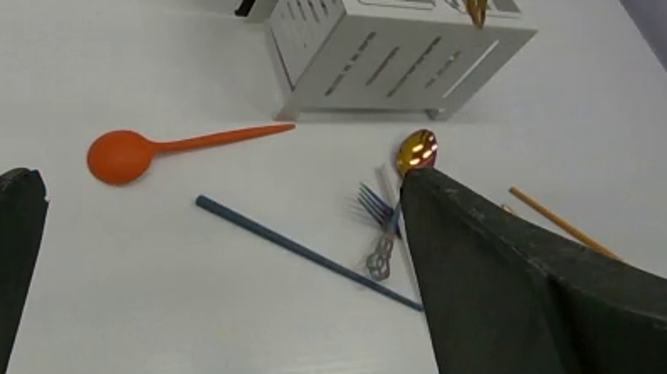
### How far does the TCP still need to travel forward to reach the level of the blue-tined fork? Reply in plain English.
19.0 cm from the fingertips.

### Left or right of the claw is the blue-tined fork? Reply in plain English.
Confirmed: right.

### Could you work out how far sideways the hand needs to shift to line up with the gold spoon? Reply in plain English.
Looks like 14.9 cm right.

### What's the depth of the gold spoon in this frame? Reply in plain English.
55.8 cm or so.

### which way to nudge the arm for the white holder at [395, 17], left or right
Reply in plain English.
Right, judging by the image.

### Depth of the white holder from the viewer? Reply in plain English.
Roughly 46.5 cm from the viewpoint.

